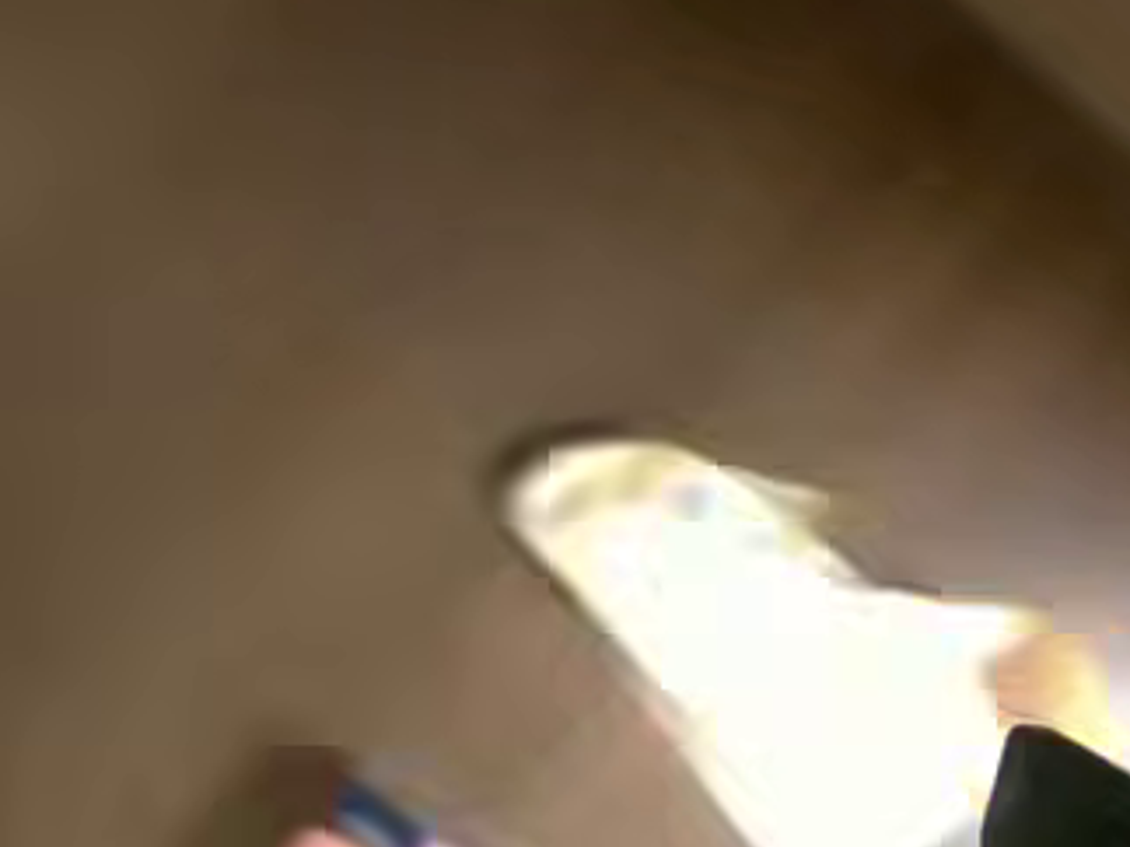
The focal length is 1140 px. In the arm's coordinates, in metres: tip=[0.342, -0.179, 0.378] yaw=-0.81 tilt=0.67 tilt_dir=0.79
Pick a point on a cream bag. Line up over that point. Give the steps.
Cream bag: at (788, 666)
Spot straight below the gripper: (454, 671)
Gap right in the picture ≈ 0.136 m
Gap up in the picture ≈ 0.003 m
Picture right, in the arm's axes = (cos(yaw), sin(yaw)) = (cos(-0.81), sin(-0.81)) = (0.689, -0.724)
Picture up, in the arm's axes = (-sin(yaw), cos(yaw)) = (0.724, 0.689)
Move = gap right * picture right + gap up * picture up = 0.136 * (0.689, -0.724) + 0.003 * (0.724, 0.689) = (0.096, -0.096) m
Goal = tip + move = (0.342, -0.179) + (0.096, -0.096) = (0.438, -0.275) m
Distance to move = sqrt(0.096^2 + (-0.096)^2) = 0.136 m
Lined up before the move (within 0.02 m)? 0.136 >= 0.02, so no
